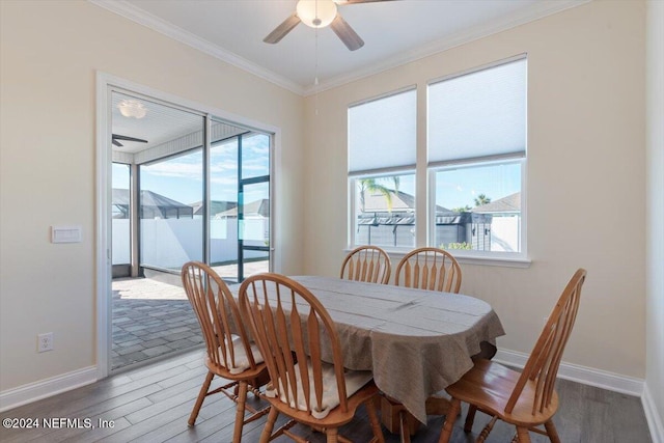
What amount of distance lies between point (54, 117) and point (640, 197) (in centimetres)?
409

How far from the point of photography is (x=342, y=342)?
4.88ft

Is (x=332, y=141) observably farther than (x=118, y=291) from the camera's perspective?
Yes

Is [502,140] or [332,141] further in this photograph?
[332,141]

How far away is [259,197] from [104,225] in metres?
1.63

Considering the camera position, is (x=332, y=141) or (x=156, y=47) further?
(x=332, y=141)

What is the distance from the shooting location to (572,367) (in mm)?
2457

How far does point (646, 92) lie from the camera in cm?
217

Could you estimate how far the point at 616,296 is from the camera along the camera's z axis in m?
2.31

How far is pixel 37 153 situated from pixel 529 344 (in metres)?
3.92

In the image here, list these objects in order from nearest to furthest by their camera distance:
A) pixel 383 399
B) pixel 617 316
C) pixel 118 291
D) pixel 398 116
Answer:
pixel 383 399 → pixel 617 316 → pixel 118 291 → pixel 398 116

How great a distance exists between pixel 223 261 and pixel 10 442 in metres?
1.97

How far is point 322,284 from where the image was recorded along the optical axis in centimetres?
242

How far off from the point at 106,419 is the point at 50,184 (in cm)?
161

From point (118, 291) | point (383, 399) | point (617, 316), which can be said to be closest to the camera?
point (383, 399)

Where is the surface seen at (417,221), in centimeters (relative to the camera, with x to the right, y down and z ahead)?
(86, 0, 326)

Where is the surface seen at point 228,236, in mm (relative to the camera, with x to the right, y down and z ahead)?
(-1117, 157, 3521)

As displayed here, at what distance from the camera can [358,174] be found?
3740mm

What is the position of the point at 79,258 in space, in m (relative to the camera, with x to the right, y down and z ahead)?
(-1.86, 0.28, 2.40)

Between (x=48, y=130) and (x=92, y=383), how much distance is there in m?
1.85

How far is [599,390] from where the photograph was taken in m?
2.29

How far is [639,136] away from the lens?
7.30ft

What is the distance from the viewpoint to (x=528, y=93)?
2.65 meters
